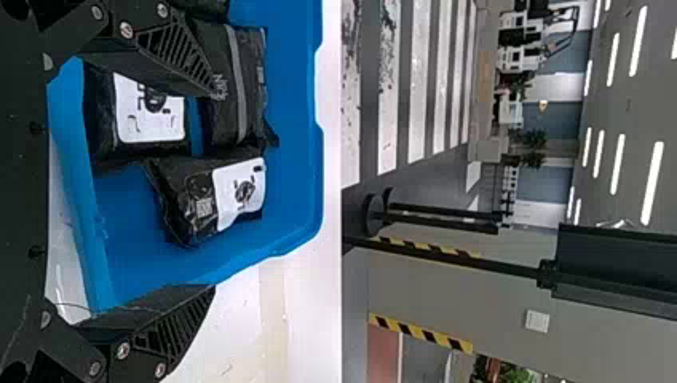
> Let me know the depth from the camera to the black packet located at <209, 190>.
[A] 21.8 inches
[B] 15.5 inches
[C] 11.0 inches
C
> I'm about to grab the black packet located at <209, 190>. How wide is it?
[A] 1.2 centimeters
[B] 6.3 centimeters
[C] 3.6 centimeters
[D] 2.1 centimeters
B
